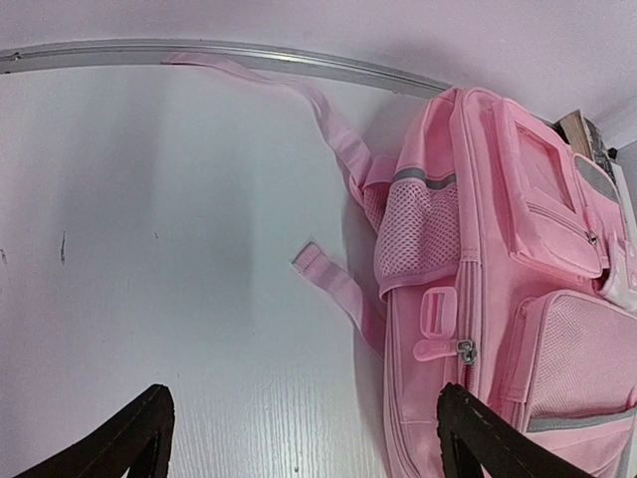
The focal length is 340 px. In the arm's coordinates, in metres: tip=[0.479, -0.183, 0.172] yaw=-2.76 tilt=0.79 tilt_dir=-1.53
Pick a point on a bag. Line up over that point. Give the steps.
Bag: at (505, 258)
Where the gripper would land: (242, 359)
Gap right in the image: about 0.150 m
Gap up in the image: about 0.063 m
Image right, in the arm's axes = (cos(yaw), sin(yaw)) = (cos(-2.76), sin(-2.76)) = (-0.928, -0.372)
Image up, in the arm's axes = (-sin(yaw), cos(yaw)) = (0.372, -0.928)
Move = gap right * image right + gap up * image up = 0.150 * (-0.928, -0.372) + 0.063 * (0.372, -0.928) = (-0.116, -0.114) m
New position = tip + move = (0.479, -0.183) + (-0.116, -0.114) = (0.363, -0.297) m
Length of the move = sqrt((-0.116)^2 + (-0.114)^2) = 0.163 m
Lined up to begin with (within 0.02 m)? 0.163 >= 0.02, so no
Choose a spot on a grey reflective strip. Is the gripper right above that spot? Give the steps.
Grey reflective strip: at (595, 178)
Where the gripper would land: (242, 359)
Gap right in the image: about 0.351 m
Gap up in the image: about 0.161 m
Image right, in the arm's axes = (cos(yaw), sin(yaw)) = (cos(-2.76), sin(-2.76)) = (-0.928, -0.372)
Image up, in the arm's axes = (-sin(yaw), cos(yaw)) = (0.372, -0.928)
Move = gap right * image right + gap up * image up = 0.351 * (-0.928, -0.372) + 0.161 * (0.372, -0.928) = (-0.266, -0.280) m
New position = tip + move = (0.479, -0.183) + (-0.266, -0.280) = (0.213, -0.463) m
Length of the move = sqrt((-0.266)^2 + (-0.280)^2) = 0.386 m
Lined up (within 0.02 m)? 0.386 >= 0.02, so no
